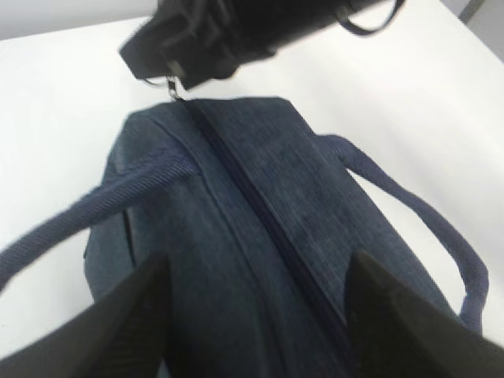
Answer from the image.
The zipper at [333, 324] lies to the gripper's right.
From the hand's current position, the bag at [228, 188] is to the left.
From the lens, the bag at [228, 188] is about 5.7 inches away.
Aiming the end effector at the bag at [228, 188] requires, in the camera image, a move up.
